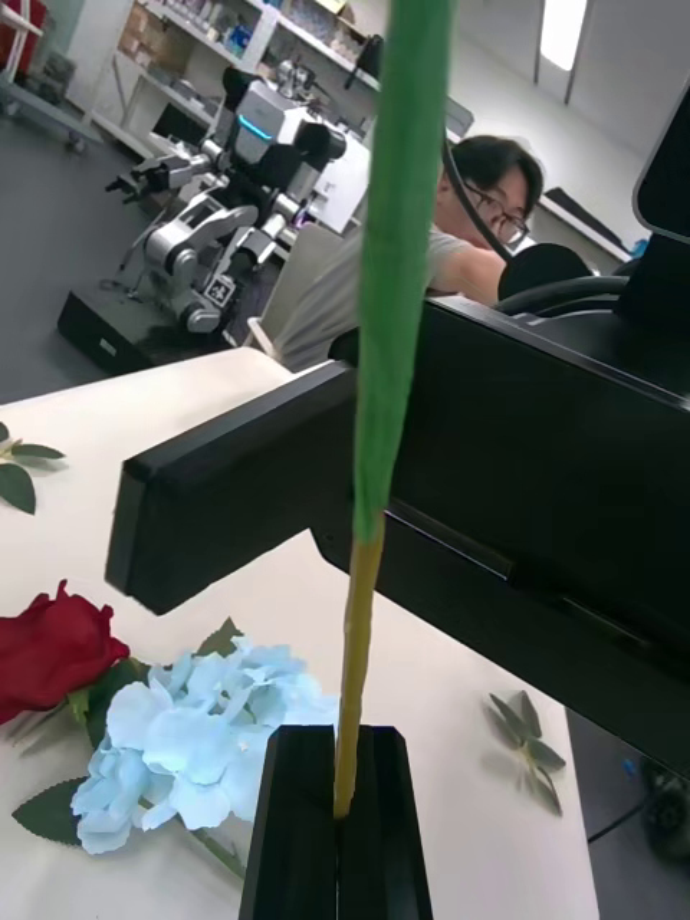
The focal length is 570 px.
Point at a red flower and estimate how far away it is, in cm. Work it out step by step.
Pixel: (39, 656)
Opposite edges: (24, 613), (71, 692)
Size in the image = √((71 − 24)² + (692 − 613)²) = 92 px
Physical size ≈ 5.5 cm
Distance from the camera = focal length × physical size ÷ size in the image = 570 × 5.5 ÷ 92 = 34.1 cm
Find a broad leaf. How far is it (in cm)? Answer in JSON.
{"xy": [51, 812], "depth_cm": 30.8}
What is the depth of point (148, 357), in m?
2.208
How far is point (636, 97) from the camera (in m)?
4.801
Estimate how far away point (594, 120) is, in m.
5.303
